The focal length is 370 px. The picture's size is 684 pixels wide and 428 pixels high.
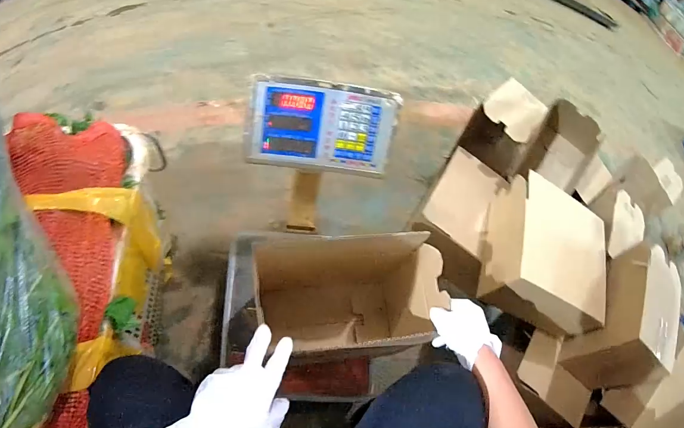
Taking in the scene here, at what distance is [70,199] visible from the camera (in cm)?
37.3

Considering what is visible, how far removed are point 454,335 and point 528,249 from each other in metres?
0.27

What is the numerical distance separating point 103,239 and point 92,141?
15.1cm

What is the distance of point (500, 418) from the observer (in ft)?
1.09

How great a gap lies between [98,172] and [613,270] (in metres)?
1.01

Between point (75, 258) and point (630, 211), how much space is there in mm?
1175

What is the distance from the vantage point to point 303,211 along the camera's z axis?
30.79 inches

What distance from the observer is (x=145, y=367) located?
318mm

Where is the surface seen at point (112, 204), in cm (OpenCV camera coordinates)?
(-29.6, -2.2, 41.1)

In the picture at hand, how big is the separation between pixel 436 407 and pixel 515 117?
69.0cm

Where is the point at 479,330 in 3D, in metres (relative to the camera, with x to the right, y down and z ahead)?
(0.181, 0.141, 0.430)

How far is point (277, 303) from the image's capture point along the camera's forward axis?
25.92 inches

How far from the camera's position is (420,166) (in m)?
0.98

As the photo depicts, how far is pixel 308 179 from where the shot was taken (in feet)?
2.47

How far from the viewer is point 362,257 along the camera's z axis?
0.61 m

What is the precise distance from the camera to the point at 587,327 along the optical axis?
588 mm

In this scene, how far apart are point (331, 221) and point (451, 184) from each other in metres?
0.29

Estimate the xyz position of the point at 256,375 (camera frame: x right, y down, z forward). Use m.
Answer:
(-0.085, 0.163, 0.337)
